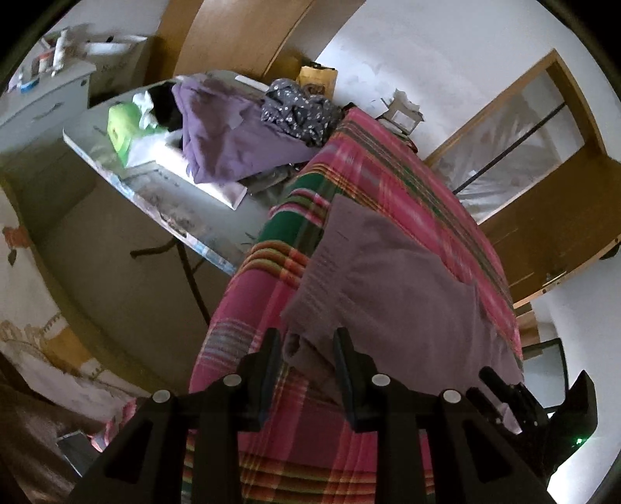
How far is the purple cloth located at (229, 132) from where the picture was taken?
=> 0.321 m
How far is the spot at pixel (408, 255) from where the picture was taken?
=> 0.221 m
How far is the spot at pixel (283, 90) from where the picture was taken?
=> 0.351 m
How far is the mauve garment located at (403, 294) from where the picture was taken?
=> 0.188 m
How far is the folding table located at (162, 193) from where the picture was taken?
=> 0.267 m
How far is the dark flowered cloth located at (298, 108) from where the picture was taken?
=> 0.376 m
